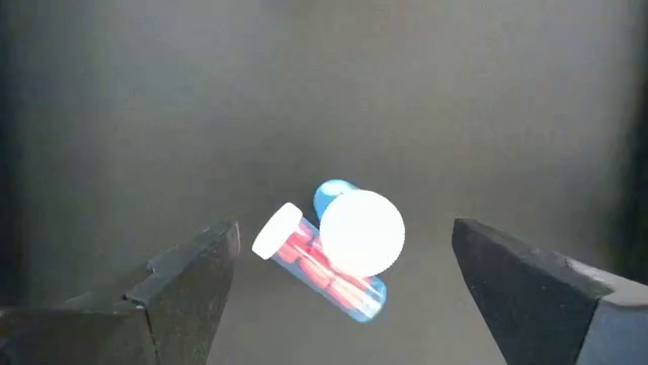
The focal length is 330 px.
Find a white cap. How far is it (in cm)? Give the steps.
Location: (360, 224)
Edge pixels: (362, 191), (362, 276)
Size in pixels = 276 - 191 = 85 px
Physical size ~ 3.0 cm
Distance from the camera = focal length * physical size / size in pixels = 330 * 3.0 / 85 = 11.6 cm
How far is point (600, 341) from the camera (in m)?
0.06
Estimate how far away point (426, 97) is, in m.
0.17
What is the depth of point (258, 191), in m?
0.16
